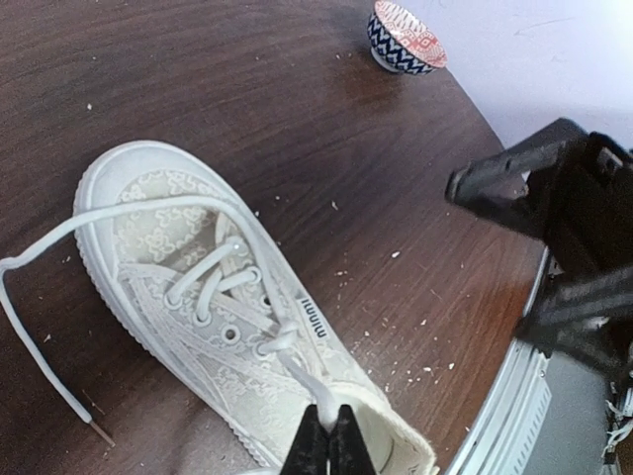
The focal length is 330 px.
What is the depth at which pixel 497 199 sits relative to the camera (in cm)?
14.5

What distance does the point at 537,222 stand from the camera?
15.4 centimetres

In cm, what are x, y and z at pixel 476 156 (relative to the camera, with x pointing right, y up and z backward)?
(21.1, 12.7, -42.2)

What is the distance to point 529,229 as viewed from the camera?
0.513 ft

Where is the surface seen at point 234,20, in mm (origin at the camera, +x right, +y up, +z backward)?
(-92, 232, -278)

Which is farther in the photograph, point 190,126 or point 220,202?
point 190,126

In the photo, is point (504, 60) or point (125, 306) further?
point (504, 60)

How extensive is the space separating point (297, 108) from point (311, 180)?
0.244 ft

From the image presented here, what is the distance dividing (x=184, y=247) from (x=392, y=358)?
0.175 metres

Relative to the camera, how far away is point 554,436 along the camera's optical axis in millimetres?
339

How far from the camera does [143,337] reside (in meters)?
0.132

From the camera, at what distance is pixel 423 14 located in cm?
49.9

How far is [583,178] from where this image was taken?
134 millimetres

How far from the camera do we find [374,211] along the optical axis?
0.940ft

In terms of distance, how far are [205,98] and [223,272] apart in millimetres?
162

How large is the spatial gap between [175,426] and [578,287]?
0.202 meters

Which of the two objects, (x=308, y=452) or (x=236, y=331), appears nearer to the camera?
(x=308, y=452)

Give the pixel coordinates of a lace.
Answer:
[301,375]
